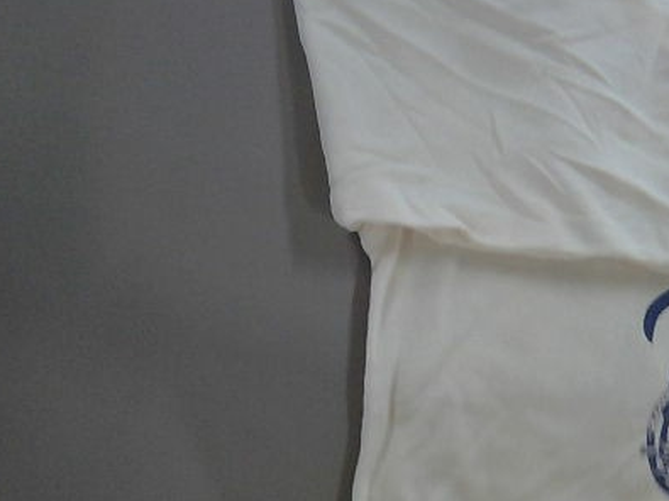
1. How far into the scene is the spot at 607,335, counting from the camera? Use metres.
approximately 0.322 metres
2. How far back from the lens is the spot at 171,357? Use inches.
approximately 11.1 inches
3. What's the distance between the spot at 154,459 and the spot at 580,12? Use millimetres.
approximately 247 millimetres
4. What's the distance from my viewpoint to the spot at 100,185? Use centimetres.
approximately 28.4 centimetres
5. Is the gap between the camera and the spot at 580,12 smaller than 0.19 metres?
no
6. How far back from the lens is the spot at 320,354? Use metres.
approximately 0.293 metres
